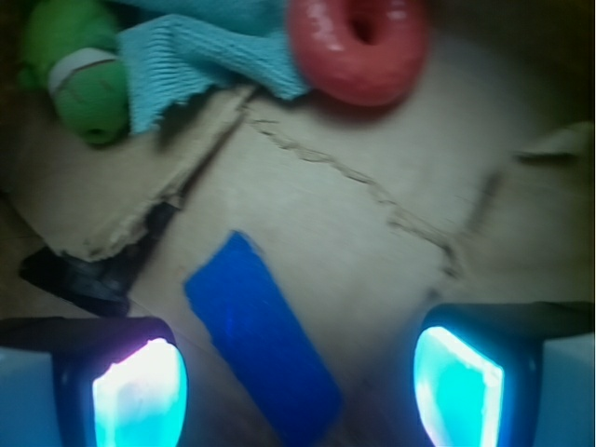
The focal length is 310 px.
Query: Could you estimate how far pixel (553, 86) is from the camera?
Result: 11.5 cm
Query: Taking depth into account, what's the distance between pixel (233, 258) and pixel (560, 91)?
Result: 15.0 cm
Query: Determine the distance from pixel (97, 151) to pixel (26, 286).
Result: 6.7 cm
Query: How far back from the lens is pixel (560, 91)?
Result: 11.5 cm
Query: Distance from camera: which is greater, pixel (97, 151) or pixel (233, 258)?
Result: pixel (97, 151)
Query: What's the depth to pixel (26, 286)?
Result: 12.0 cm
